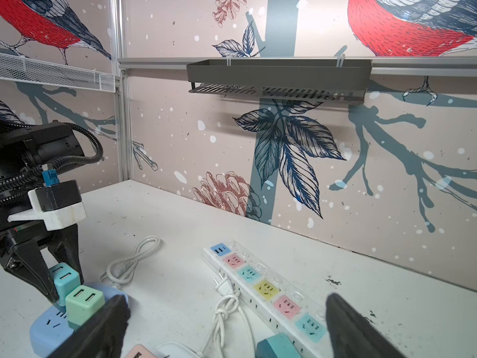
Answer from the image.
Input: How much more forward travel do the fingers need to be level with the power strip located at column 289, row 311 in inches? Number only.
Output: 6.0
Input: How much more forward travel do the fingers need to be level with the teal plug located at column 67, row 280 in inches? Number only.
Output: 5.2
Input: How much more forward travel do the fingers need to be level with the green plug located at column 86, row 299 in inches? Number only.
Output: 4.8
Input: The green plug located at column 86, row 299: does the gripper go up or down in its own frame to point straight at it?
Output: down
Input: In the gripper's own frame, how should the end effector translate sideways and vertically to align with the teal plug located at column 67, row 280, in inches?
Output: left 7.9 / down 5.7
